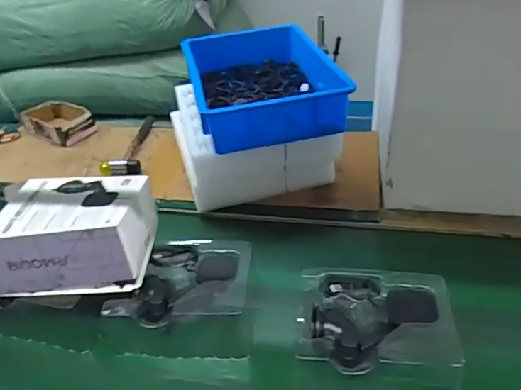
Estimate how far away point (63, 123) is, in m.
1.216
